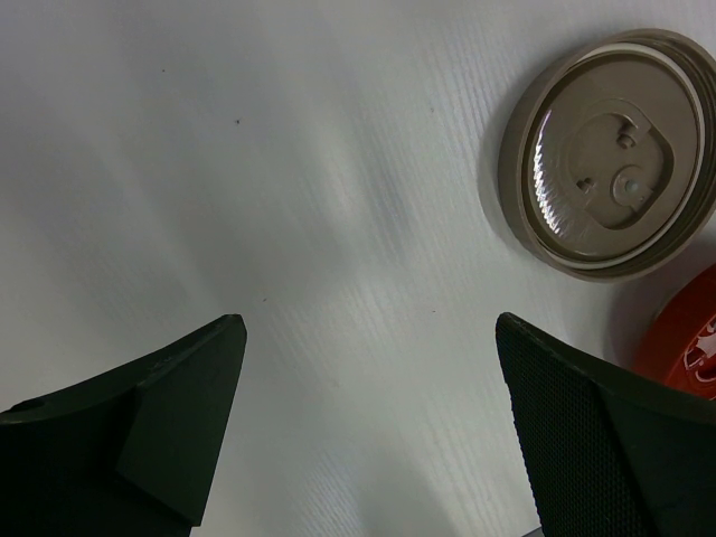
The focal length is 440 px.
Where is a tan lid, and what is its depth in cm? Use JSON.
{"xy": [608, 159], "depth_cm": 21.4}
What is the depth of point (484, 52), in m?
0.19
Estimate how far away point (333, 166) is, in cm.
19.4
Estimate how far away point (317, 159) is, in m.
0.19
